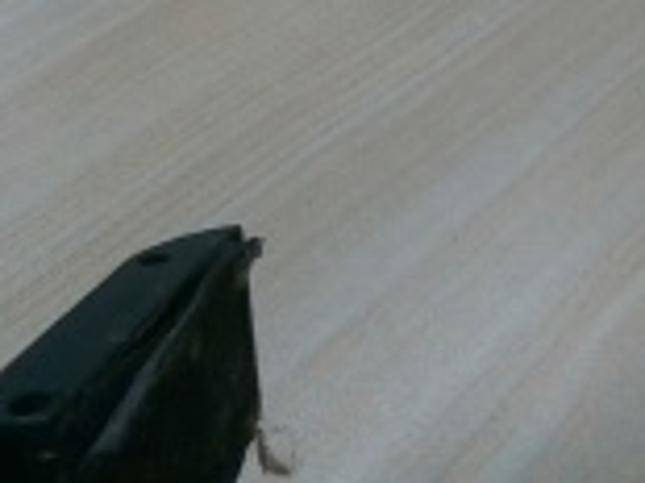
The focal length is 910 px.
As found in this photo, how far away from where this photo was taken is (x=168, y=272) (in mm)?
90

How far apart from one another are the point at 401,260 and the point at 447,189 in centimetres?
1.7

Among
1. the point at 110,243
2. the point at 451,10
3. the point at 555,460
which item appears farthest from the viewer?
the point at 451,10

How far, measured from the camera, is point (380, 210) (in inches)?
6.30

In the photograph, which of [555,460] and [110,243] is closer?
[555,460]

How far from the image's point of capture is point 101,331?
7.9cm

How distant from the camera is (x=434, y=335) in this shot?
0.146m

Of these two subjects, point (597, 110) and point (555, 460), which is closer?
point (555, 460)

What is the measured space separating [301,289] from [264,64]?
0.051 meters

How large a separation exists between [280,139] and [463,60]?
0.130 ft

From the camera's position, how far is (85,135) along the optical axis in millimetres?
174

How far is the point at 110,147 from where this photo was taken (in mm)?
172

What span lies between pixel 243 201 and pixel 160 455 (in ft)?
0.286

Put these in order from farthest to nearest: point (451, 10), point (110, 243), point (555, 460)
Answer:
1. point (451, 10)
2. point (110, 243)
3. point (555, 460)

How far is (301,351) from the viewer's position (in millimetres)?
147

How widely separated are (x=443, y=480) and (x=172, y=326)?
0.215 ft

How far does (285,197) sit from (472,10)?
5.9 centimetres

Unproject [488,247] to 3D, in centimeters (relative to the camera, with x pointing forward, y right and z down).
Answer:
(15.4, 2.9, 0.1)

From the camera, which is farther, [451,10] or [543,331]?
[451,10]

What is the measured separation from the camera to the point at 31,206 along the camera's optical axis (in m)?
0.166

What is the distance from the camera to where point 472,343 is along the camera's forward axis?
0.145 metres

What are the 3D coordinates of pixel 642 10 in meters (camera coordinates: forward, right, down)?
(0.182, 0.067, -0.049)

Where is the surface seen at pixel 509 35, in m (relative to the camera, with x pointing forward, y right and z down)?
(0.180, 0.038, -0.042)
